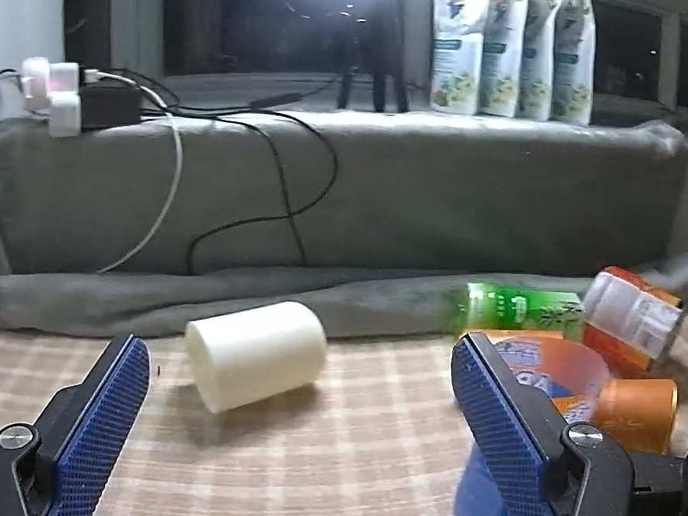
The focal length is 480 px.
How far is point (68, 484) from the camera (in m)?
0.068
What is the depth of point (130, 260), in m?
0.487
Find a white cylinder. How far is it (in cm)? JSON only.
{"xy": [247, 356], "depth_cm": 33.8}
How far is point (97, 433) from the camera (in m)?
0.083
